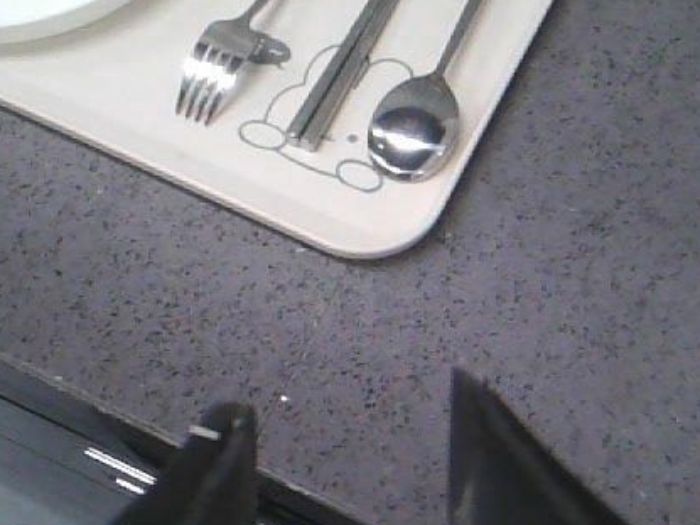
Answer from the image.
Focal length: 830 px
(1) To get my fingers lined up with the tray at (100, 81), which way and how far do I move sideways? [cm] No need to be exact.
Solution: Left by 11 centimeters
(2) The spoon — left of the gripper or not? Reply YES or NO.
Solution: NO
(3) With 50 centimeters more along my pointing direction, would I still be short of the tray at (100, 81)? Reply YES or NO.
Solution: NO
